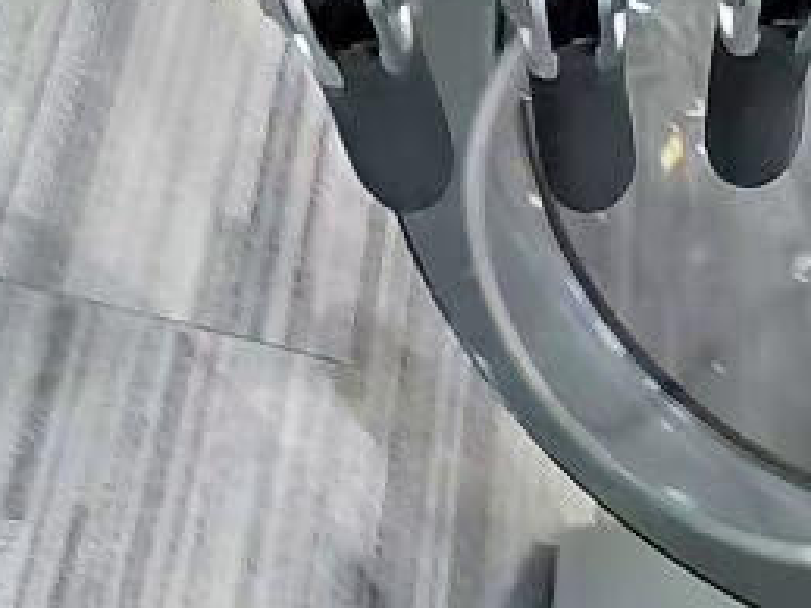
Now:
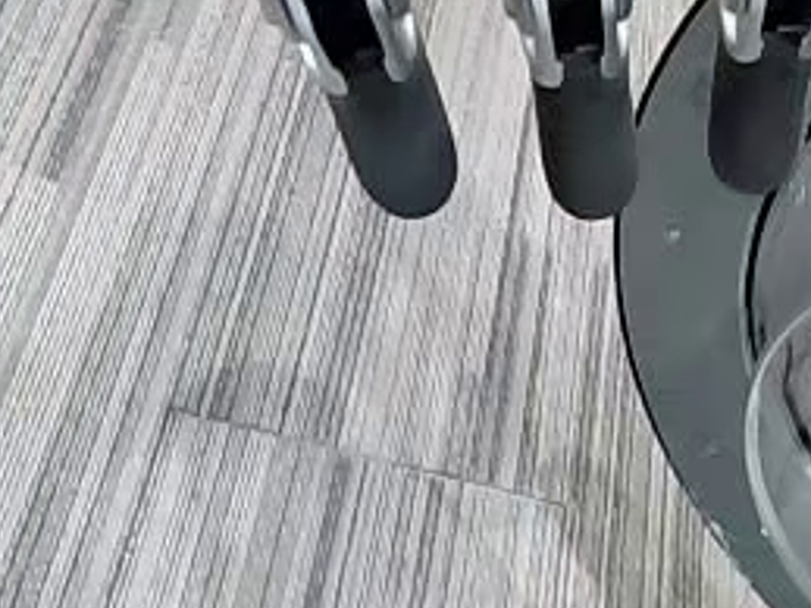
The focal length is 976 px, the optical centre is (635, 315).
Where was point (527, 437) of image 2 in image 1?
[299, 289]
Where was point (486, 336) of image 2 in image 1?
[252, 178]
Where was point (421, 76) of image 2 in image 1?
on the gripper
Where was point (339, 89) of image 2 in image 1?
on the gripper
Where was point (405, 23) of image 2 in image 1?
on the gripper
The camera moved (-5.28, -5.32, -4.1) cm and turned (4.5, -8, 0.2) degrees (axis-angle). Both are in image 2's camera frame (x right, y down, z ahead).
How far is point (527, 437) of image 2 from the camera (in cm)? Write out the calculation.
Same point in image 1: (299, 289)
Lens distortion: small
With the camera's turn undone = (299, 289) rotated by (-4.5, 8, -0.2) degrees = (445, 366)
Parallax in x = 445 − 527 = -82 px
Pixels from centre = 445 − 635 = -190 px
Depth = (focal length × move right − pixels from centre × move ahead) / parallax = (976 × (-5.28) − (-190) × (-4.1)) / (-82) = (-5153.28 − 779) / (-82) = -5932.28 / (-82) = 72.3 cm
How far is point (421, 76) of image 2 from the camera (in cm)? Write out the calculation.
Same point in image 1: it moves with the camera, so can't triangulate
Depth ≈ 12.6 cm
